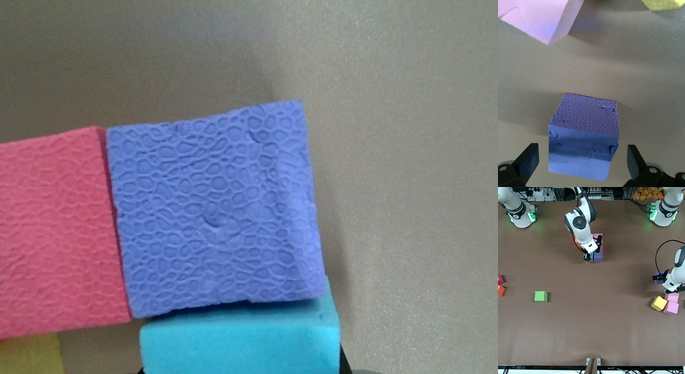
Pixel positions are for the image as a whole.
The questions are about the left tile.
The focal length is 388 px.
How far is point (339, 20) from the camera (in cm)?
16.8
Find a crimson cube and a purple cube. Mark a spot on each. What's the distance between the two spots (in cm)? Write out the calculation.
Crimson cube: pixel (32, 237), depth ≈ 10.9 cm
Purple cube: pixel (218, 211), depth ≈ 11.0 cm
Gap across the image ≈ 5.4 cm
Depth gap = 11.0 - 10.9 = 0.1 cm
Straight-line distance = √(gap across the image² + depth gap²) = √(5.4² + 0.1²) = 5.4 cm
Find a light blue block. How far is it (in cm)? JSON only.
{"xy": [242, 371], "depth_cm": 11.1}
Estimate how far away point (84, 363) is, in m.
0.174
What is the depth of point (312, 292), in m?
0.110
